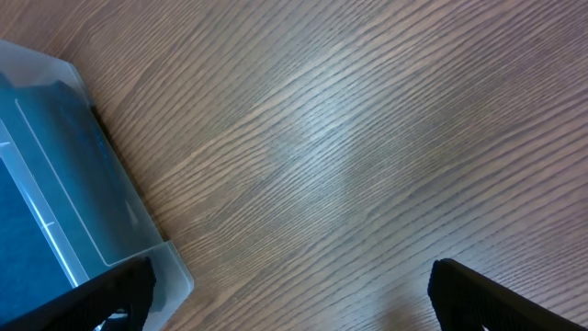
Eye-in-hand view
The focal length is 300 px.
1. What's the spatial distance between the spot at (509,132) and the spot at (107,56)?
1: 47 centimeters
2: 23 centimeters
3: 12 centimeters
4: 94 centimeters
1
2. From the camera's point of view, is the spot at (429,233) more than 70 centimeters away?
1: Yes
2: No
2
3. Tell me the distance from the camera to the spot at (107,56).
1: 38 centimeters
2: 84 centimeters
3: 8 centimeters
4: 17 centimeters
1
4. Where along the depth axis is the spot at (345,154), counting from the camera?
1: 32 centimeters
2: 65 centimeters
1
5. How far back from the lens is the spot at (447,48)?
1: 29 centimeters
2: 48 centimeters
1
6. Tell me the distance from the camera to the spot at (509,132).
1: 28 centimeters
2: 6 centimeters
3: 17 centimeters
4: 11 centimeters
1
